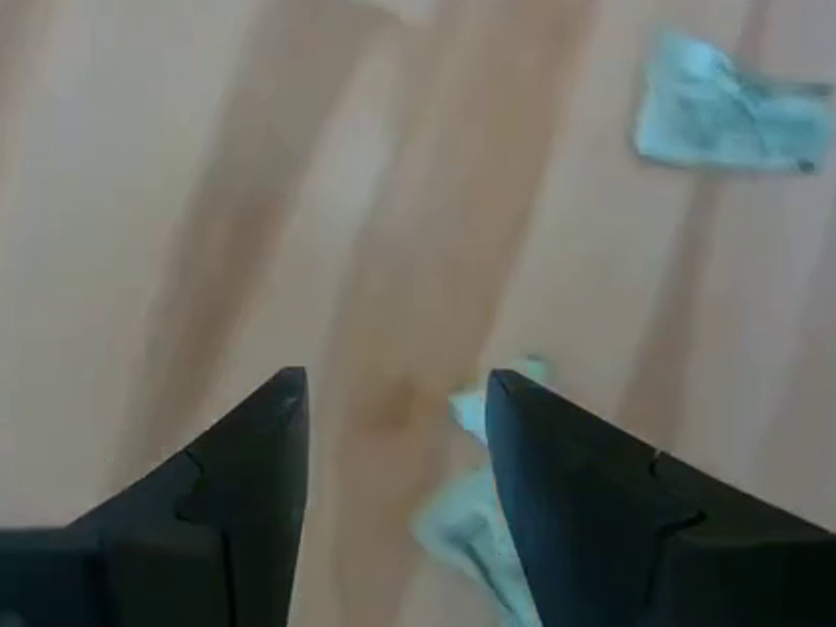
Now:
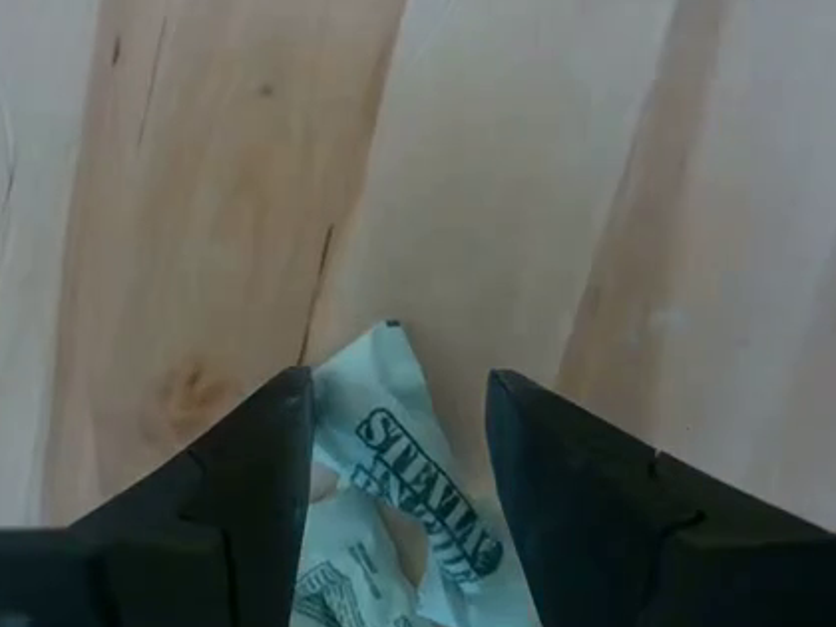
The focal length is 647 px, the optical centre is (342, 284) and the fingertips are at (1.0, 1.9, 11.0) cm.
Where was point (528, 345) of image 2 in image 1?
[606, 381]
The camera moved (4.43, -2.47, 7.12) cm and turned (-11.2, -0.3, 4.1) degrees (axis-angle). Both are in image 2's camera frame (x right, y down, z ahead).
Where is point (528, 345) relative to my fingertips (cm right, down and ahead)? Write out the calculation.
Same point in image 1: (606, 381)
Lens distortion: small
With the camera's turn undone = (606, 381) rotated by (11.2, 0.3, -4.1) degrees = (610, 235)
Shift in y = 235 - 345 = -110 px
Pixels from centre = 235 - 284 = -49 px
Depth = (focal length * move down - pixels from centre * move ahead) / shift = (647 * (-2.47) - (-49) * 7.12) / (-110) = (-1598.09 - (-348.88)) / (-110) = -1249.21 / (-110) = 11.4 cm
Right of the camera = (x - centre x) * depth / focal length = (528 - 342) * 11.4 / 647 = 3.3 cm
Down from the camera = (y - centre y) * depth / focal length = (345 - 284) * 11.4 / 647 = 1.1 cm
From the fingertips = (right, down, depth) - fingertips = (3.3, 1.1, 11.4) - (1.0, 1.9, 11.0) = (2.3, -0.8, 0.4) cm
Between the fingers? maybe
